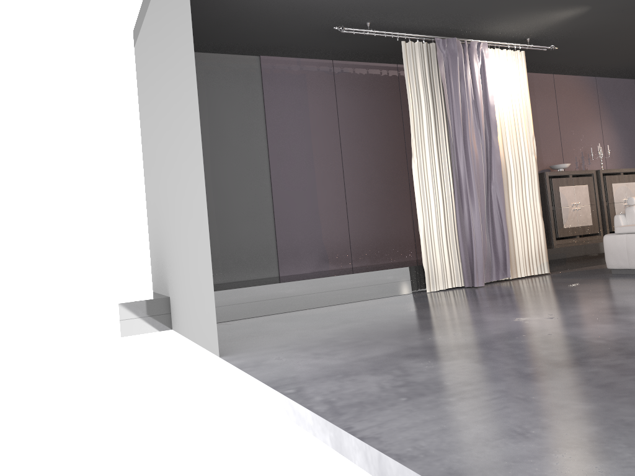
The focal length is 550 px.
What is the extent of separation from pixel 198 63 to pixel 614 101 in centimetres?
715

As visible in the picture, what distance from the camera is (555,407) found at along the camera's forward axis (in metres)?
2.02

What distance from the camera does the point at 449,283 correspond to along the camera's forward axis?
6194mm

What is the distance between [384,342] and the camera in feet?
11.6

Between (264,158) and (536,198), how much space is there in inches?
135

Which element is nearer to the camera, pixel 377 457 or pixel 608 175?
pixel 377 457

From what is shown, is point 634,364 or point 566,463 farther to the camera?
point 634,364

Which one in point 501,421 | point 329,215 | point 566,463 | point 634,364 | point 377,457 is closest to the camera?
point 566,463

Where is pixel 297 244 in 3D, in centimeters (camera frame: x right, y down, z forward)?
(-25, 41, 671)

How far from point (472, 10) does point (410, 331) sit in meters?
3.79

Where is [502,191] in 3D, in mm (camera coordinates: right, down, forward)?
(2173, -224, 6449)

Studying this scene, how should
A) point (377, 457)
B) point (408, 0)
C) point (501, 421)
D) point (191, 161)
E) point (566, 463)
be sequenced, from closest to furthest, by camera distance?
point (566, 463) → point (377, 457) → point (501, 421) → point (191, 161) → point (408, 0)

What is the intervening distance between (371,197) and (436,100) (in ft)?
5.06

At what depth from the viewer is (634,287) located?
4997mm

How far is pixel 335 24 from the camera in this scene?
5.95 meters

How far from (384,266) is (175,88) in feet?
11.5

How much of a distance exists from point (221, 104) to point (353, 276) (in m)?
2.55

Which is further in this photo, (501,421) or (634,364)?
(634,364)

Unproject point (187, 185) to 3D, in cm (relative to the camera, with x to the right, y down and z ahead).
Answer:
(-96, -19, 407)

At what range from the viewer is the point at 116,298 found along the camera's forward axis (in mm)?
5461

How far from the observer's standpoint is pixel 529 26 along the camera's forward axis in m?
6.59

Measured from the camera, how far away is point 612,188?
28.2 feet

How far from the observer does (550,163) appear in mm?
8658
